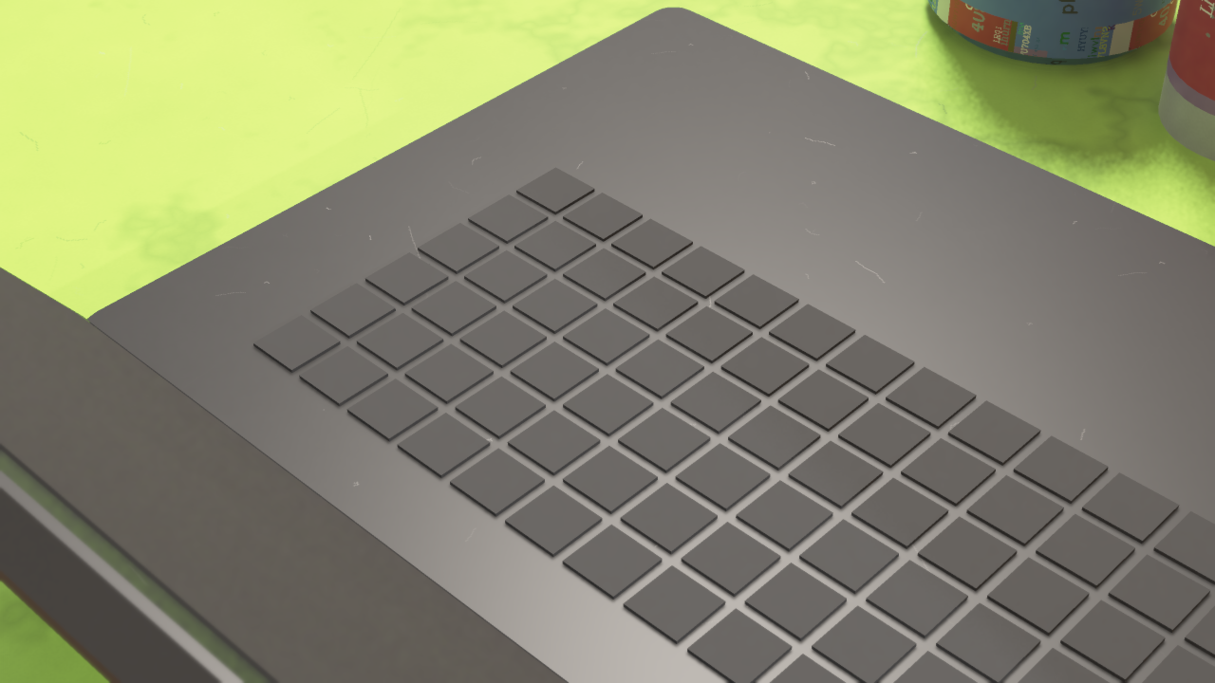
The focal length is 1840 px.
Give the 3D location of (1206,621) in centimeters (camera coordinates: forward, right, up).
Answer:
(40.0, 13.0, -6.1)

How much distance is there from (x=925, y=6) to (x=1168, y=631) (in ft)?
0.98

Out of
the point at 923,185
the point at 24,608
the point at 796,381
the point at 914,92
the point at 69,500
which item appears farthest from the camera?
the point at 914,92

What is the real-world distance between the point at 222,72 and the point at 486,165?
11.9 centimetres

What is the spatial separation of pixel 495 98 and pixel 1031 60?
17.8 centimetres

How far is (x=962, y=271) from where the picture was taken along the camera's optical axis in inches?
19.67

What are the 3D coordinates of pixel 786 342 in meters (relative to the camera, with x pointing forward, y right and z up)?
(0.476, 0.046, 0.000)

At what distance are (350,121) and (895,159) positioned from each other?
17.3cm

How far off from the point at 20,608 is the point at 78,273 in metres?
0.13

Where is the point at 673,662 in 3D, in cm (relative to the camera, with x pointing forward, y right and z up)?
(39.4, 1.4, -6.9)

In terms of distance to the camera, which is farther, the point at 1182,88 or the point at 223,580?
the point at 1182,88

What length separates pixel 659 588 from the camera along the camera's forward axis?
410mm

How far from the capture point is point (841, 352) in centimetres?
47.2

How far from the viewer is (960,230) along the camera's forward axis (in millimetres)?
514

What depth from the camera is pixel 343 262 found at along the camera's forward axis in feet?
1.66

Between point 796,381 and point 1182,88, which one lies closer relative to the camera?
point 796,381

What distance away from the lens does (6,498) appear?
18.2cm

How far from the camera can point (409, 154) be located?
548 millimetres

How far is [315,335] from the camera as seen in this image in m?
0.48

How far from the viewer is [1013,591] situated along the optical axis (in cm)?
40.8

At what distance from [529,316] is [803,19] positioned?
0.20 metres

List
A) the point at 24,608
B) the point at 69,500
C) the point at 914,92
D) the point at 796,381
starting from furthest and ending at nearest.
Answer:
the point at 914,92 > the point at 796,381 > the point at 24,608 > the point at 69,500
